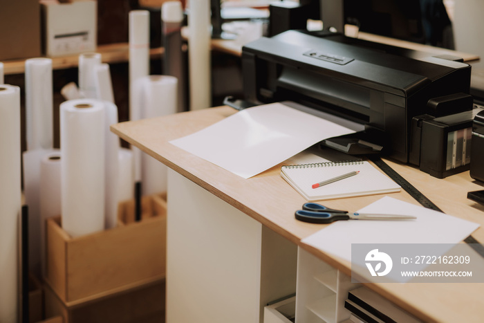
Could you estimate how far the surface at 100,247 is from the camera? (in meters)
2.44

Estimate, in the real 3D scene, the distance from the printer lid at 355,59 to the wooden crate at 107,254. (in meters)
0.93

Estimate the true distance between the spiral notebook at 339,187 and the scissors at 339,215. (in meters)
0.13

